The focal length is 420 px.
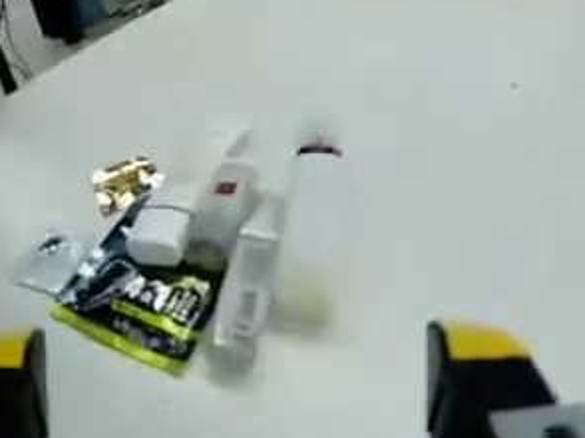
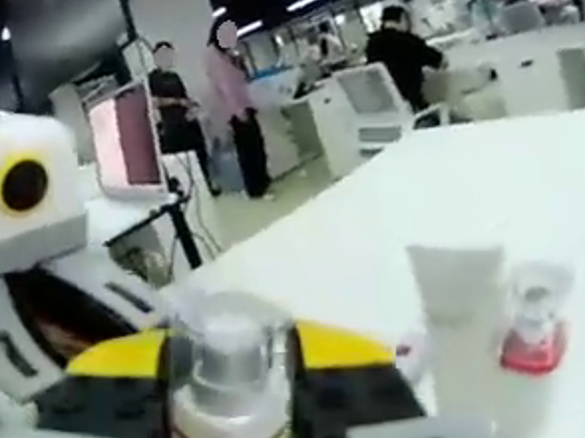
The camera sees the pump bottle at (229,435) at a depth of 4 in.
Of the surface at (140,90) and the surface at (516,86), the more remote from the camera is the surface at (516,86).
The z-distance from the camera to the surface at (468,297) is 9 in.
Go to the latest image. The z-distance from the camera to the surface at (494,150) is 33 in.
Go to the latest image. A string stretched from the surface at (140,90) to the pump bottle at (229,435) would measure 30 in.
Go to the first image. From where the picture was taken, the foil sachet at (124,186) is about 14 in away.
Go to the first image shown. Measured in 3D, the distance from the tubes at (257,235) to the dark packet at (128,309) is 4 in.
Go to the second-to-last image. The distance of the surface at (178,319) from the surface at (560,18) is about 30 in.
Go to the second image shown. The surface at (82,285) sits 6 in from the camera.
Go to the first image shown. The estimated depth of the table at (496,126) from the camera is 15 in.
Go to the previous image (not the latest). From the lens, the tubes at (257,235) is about 11 in away.
